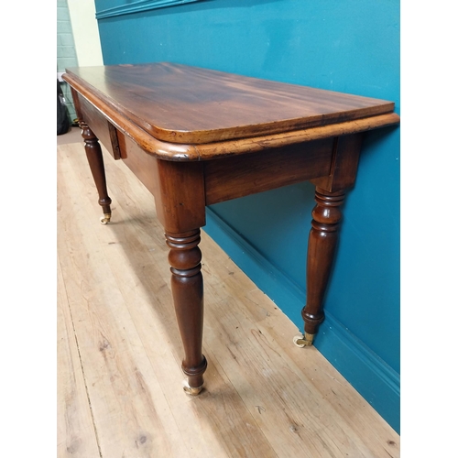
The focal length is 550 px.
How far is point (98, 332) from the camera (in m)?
2.21
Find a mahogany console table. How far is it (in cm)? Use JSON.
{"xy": [223, 162], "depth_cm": 145.0}
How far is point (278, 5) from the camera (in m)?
1.83
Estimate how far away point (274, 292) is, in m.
2.33
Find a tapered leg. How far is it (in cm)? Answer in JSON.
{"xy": [188, 302], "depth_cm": 163.2}
